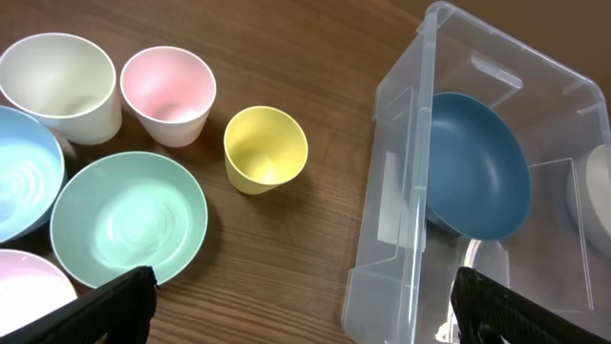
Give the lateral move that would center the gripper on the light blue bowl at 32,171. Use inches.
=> Something like 10.0 in to the left.
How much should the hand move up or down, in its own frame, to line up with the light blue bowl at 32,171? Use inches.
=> In the tool frame, the vertical correction needed to align with the light blue bowl at 32,171 is 2.1 in down.
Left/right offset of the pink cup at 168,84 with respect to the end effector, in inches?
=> 5.5 in to the left, more or less.
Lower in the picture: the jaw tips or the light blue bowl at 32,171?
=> In the picture, the jaw tips appear lower than the light blue bowl at 32,171.
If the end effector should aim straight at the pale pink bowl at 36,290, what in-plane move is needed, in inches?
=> 8.9 in to the left and 5.2 in down should do it.
